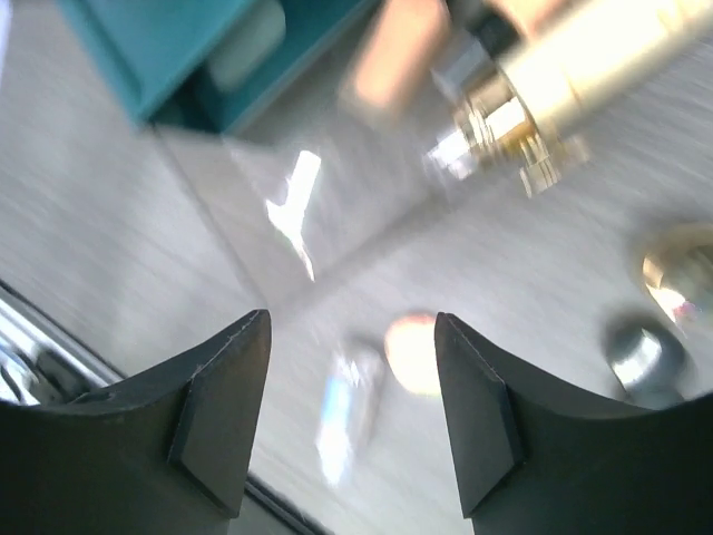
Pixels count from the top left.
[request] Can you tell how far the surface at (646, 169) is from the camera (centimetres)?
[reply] That's 29.7 cm.
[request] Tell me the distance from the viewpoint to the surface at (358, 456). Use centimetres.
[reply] Roughly 40.6 cm.
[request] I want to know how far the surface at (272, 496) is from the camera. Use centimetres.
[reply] Somewhere near 44.7 cm.
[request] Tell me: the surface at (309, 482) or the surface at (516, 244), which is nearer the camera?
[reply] I'd say the surface at (516, 244).
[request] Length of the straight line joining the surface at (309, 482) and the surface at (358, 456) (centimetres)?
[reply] The distance is about 6.4 cm.
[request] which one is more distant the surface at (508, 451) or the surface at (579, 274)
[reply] The surface at (579, 274), it's more distant.
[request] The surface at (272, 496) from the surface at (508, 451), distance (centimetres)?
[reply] Looks like 43.9 cm.
